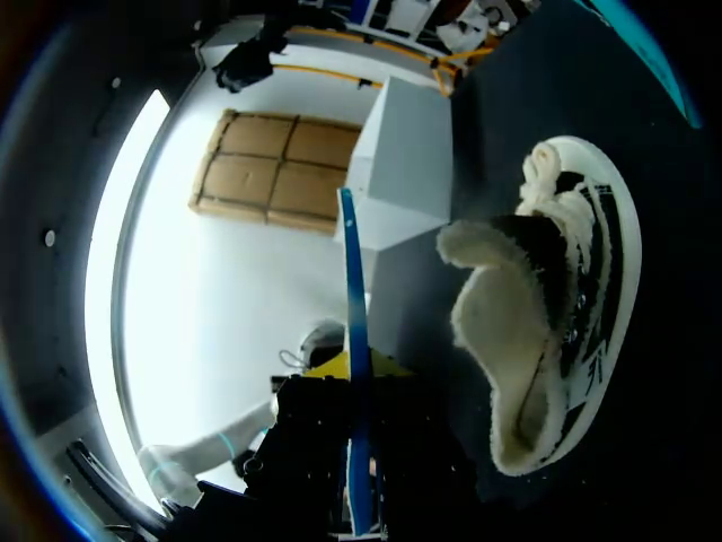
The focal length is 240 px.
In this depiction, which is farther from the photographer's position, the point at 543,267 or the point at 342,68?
the point at 342,68

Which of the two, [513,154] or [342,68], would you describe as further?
[342,68]

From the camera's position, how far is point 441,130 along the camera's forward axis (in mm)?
374

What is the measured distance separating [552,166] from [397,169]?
10.45 inches

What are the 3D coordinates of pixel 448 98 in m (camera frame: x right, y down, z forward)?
(0.183, -0.358, 0.390)

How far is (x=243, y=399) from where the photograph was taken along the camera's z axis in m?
1.31

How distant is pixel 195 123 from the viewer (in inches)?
54.65

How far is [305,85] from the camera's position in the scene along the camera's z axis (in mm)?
1540

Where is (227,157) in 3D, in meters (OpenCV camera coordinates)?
(-0.915, -0.751, 1.316)

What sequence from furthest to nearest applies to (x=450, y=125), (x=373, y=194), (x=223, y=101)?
(x=223, y=101), (x=450, y=125), (x=373, y=194)

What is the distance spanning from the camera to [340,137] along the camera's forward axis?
145.1 centimetres

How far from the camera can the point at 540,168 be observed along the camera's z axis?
0.351 feet

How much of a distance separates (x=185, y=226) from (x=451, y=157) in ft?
5.56

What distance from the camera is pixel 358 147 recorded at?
640 mm

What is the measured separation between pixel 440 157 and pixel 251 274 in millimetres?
1357

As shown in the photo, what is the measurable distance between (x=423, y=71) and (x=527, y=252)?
2.23 m

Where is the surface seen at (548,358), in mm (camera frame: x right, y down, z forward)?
(77, 37, 71)

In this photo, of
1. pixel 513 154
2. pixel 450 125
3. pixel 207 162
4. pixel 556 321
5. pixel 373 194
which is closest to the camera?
pixel 556 321

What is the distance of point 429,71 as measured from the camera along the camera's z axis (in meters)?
1.48

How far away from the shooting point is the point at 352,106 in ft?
5.17

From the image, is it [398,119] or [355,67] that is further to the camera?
[355,67]

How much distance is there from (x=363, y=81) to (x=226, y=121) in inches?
40.78

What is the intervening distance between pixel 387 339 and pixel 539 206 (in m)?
0.47
